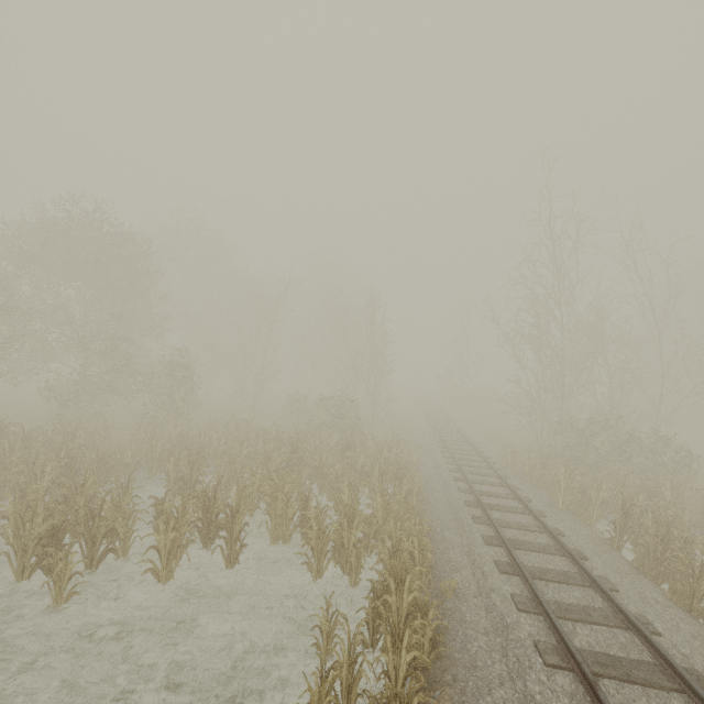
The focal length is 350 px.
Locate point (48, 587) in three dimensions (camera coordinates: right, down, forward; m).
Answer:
(-5.78, 4.50, 6.72)

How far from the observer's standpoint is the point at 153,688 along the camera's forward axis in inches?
220

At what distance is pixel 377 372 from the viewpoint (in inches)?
1001

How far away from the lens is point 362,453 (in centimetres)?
1388

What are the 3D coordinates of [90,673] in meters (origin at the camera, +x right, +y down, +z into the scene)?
(-4.24, 5.22, 5.71)

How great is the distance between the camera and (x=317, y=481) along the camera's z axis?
13.1 metres

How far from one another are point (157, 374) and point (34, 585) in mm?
12227

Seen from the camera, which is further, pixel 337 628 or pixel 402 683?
pixel 337 628

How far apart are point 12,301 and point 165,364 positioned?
809 cm

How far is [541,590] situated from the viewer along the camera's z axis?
294 inches

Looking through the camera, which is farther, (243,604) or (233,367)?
(233,367)

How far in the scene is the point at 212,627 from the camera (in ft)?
22.5

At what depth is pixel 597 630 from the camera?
21.0 feet

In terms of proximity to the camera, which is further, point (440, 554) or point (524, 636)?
point (440, 554)

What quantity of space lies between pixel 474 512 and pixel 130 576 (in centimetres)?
950

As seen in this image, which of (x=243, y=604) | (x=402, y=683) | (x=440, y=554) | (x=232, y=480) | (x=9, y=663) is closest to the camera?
(x=402, y=683)

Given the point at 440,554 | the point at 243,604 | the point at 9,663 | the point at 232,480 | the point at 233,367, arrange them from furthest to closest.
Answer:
the point at 233,367, the point at 232,480, the point at 440,554, the point at 243,604, the point at 9,663

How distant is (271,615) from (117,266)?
19329 mm

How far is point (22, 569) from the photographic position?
7254mm

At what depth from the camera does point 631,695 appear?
203 inches

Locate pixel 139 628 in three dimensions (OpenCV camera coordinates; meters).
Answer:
(-4.03, 5.23, 6.66)
